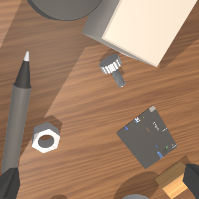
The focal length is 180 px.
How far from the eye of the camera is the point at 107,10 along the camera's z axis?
12.1 cm

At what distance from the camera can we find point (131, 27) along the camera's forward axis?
0.118m

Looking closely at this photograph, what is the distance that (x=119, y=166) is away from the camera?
0.244 meters

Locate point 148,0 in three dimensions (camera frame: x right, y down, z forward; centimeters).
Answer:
(2.9, -6.0, 11.5)

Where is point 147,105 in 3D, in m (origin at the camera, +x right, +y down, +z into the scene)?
(0.053, 0.007, 0.218)

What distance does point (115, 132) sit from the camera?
218mm

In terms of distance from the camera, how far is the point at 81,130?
0.653ft

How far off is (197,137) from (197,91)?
7.6 cm

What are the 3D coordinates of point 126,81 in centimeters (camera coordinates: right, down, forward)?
(2.7, -1.9, 19.4)

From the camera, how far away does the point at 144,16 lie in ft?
0.388

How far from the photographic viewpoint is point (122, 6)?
0.111m

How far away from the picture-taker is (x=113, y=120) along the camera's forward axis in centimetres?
20.9

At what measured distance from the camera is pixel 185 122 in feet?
0.824
